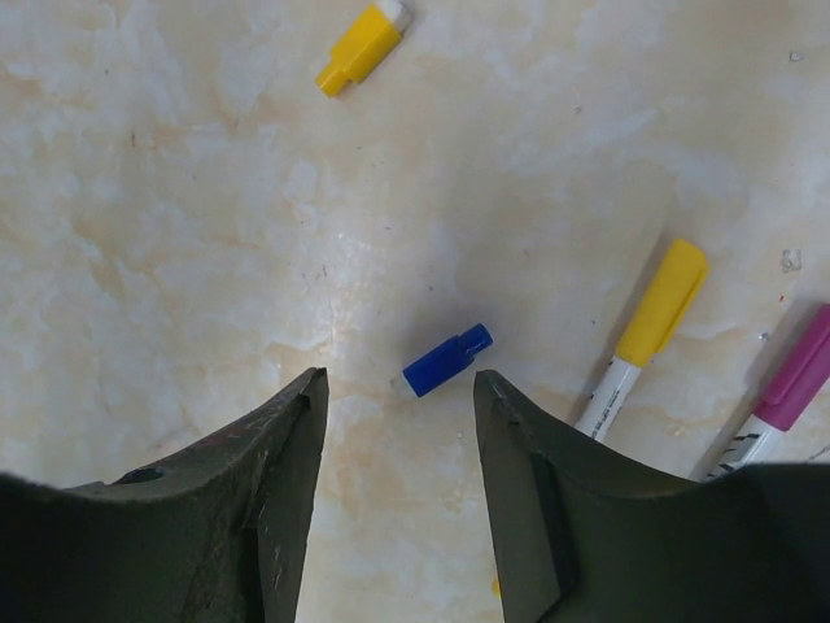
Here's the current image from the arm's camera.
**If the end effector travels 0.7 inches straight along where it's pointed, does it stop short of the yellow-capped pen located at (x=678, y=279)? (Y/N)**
Y.

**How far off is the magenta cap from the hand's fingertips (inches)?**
4.7 inches.

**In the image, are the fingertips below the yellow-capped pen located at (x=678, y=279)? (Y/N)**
Y.

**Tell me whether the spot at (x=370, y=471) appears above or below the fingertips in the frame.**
Below.

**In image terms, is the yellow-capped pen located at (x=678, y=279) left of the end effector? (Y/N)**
N.

